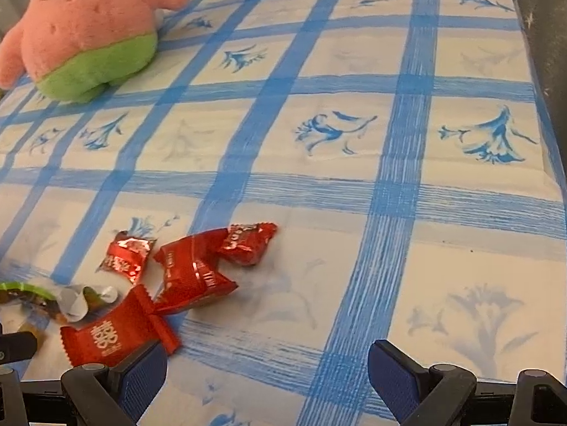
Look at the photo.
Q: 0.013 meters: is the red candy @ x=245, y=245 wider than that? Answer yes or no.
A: Yes
